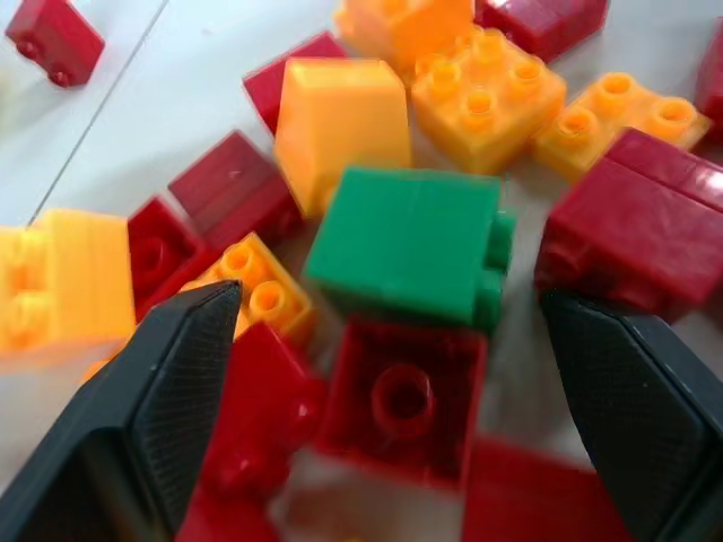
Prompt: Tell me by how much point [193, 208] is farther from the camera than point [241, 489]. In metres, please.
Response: 0.048

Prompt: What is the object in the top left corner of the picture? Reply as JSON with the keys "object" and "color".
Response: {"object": "toy building block", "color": "red"}

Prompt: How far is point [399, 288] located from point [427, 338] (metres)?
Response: 0.012

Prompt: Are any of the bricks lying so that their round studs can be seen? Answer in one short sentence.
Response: Yes, several of the bricks have their round studs showing.

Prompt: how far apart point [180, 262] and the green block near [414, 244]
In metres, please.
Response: 0.071

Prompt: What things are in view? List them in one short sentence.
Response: There are red, yellow-orange and green toy bricks on a pale surface, with two dark gripper fingers at the edges.

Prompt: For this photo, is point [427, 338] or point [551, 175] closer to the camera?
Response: point [427, 338]

